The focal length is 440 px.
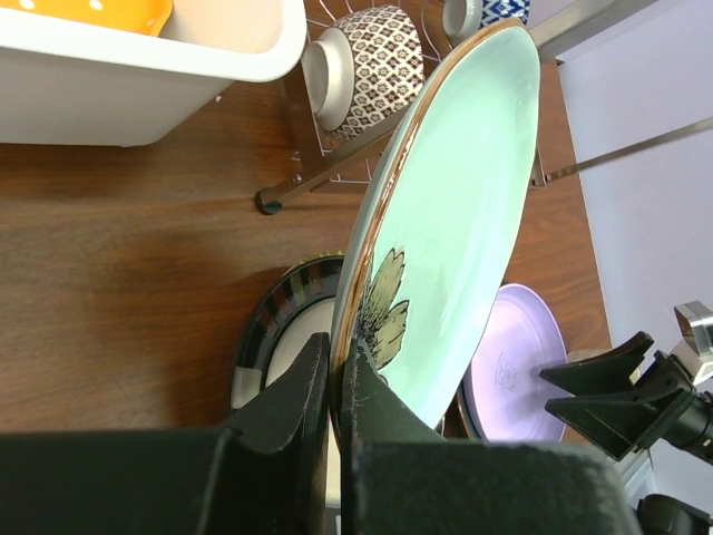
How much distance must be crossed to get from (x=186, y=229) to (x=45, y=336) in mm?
116

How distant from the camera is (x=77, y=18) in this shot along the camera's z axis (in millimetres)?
260

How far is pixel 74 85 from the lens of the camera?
0.19 metres

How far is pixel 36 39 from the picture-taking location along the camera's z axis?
0.466 feet

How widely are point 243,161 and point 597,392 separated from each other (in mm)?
453

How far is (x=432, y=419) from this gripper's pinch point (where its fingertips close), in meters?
0.11

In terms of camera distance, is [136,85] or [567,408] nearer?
[136,85]

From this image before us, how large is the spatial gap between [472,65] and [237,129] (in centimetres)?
27.1

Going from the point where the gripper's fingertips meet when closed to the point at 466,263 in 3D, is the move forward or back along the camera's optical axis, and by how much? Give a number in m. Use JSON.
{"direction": "forward", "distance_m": 0.090}

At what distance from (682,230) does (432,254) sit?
0.78m

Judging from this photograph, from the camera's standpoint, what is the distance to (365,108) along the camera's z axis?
1.046ft

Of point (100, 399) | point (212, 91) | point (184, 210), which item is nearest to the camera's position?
point (212, 91)

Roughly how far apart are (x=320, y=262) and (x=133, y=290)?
13.4 centimetres

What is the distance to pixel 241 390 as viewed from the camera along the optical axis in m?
0.27

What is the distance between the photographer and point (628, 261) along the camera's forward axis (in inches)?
32.72

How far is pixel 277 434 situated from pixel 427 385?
0.562 ft

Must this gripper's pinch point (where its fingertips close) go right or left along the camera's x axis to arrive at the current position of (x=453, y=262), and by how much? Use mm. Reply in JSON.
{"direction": "right", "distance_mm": 55}

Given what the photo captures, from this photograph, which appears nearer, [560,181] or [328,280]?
[328,280]

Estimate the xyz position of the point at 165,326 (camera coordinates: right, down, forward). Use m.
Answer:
(-0.143, 0.040, 0.312)

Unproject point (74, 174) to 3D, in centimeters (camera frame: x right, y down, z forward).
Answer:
(-19.4, -6.5, 28.8)

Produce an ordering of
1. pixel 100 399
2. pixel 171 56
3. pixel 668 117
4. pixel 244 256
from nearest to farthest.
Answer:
1. pixel 171 56
2. pixel 100 399
3. pixel 244 256
4. pixel 668 117

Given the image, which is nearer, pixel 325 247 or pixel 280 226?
pixel 280 226

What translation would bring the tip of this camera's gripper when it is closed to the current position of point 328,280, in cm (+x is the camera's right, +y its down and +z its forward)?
(-2.0, -1.7, 19.6)

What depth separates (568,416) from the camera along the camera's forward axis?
17.30 inches

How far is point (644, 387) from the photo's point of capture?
0.42 meters

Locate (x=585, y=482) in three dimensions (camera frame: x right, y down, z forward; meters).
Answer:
(0.016, 0.015, 0.031)

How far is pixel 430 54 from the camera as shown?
0.55 metres
